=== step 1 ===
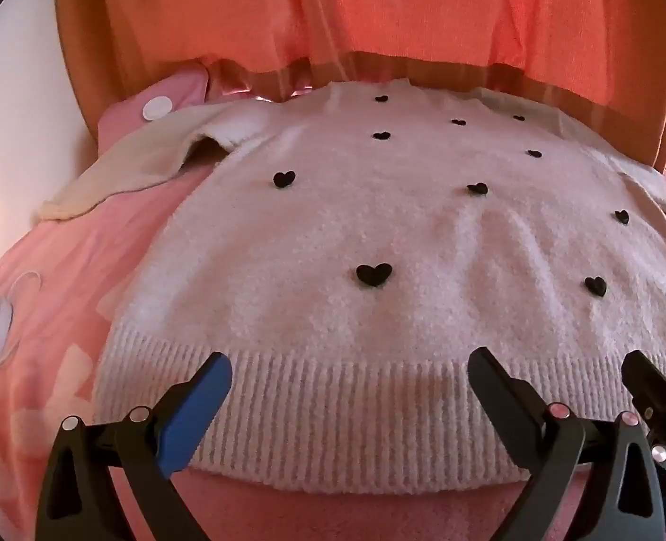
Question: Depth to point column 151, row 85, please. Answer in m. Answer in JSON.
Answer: {"result_m": 0.367}

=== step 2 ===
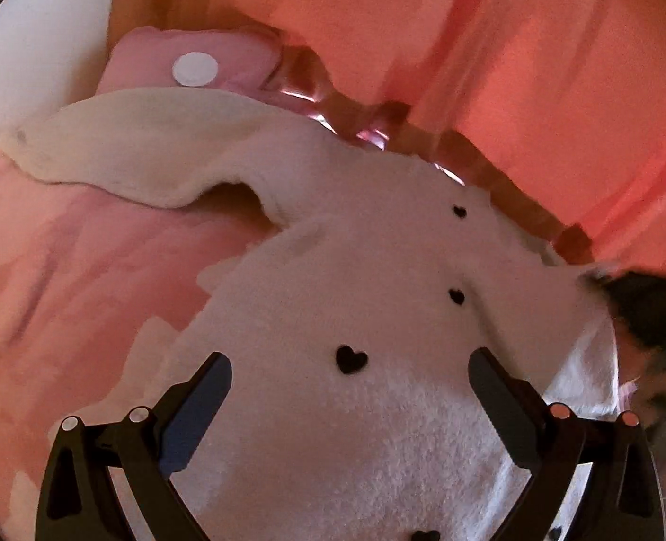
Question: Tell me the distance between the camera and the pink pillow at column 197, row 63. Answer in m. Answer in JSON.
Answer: {"result_m": 0.235}

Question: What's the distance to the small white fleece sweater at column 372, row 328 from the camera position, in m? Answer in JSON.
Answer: {"result_m": 0.199}

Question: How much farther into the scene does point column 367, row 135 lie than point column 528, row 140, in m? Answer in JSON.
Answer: {"result_m": 0.084}

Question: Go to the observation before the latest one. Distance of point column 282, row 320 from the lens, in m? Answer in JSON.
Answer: {"result_m": 0.147}

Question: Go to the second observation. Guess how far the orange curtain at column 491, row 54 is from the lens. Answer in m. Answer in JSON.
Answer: {"result_m": 0.208}

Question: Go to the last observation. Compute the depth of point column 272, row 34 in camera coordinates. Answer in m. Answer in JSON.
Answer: {"result_m": 0.253}

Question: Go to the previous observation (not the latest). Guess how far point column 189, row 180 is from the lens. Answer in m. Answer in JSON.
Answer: {"result_m": 0.291}

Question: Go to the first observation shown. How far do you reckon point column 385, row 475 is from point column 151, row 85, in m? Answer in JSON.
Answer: {"result_m": 0.601}

